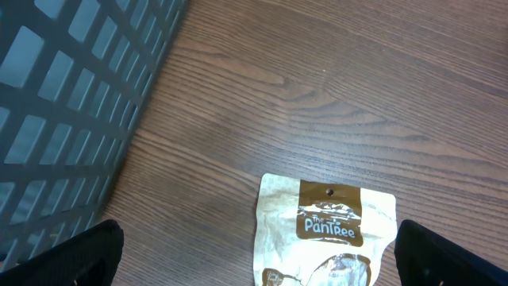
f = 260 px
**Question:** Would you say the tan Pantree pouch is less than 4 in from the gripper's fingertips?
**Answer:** no

